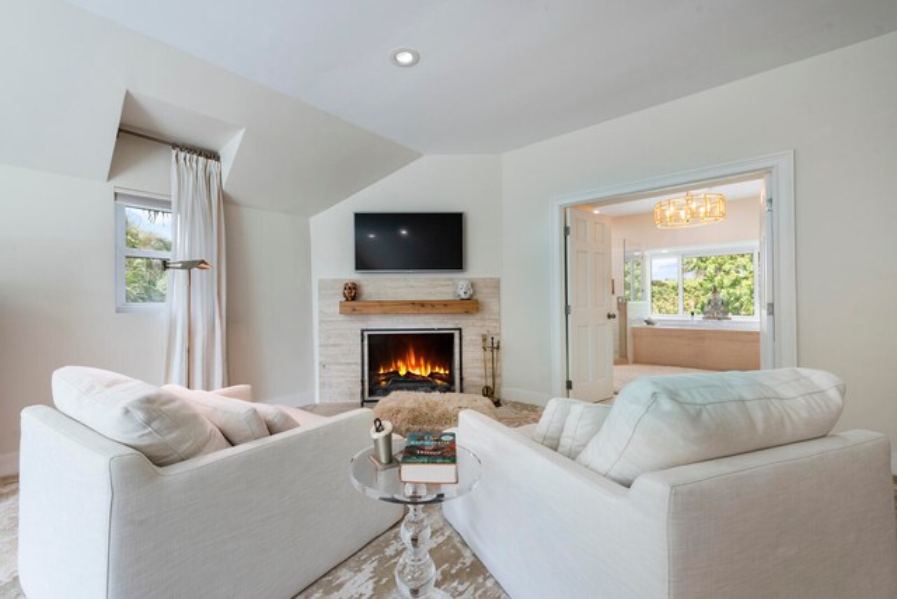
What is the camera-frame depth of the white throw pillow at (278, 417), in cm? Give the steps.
Edges: (252, 403), (298, 424)
Actual size across the line of sight ≈ 20.2 cm
Apparent size = sqrt((298 - 252)^2 + (424 - 403)^2) = 51 px
Focal length ≈ 370 px
Depth = focal length * actual size / apparent size = 370 * 20.2 / 51 = 146.5 cm
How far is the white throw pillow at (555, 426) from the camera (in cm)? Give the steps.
Edges: (566, 397), (543, 445)
Actual size across the line of sight ≈ 20.0 cm
Apparent size = sqrt((566 - 543)^2 + (445 - 397)^2) = 53 px
Depth = focal length * actual size / apparent size = 370 * 20.0 / 53 = 139.6 cm
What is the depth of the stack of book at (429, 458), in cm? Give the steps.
Edges: (400, 459), (457, 459)
Actual size across the line of sight ≈ 17.2 cm
Apparent size = 457 - 400 = 57 px
Depth = focal length * actual size / apparent size = 370 * 17.2 / 57 = 111.6 cm
